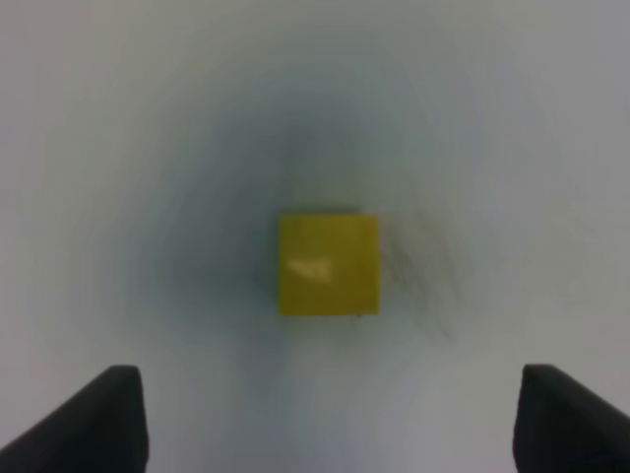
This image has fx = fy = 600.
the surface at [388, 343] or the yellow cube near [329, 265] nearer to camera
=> The yellow cube near [329, 265]
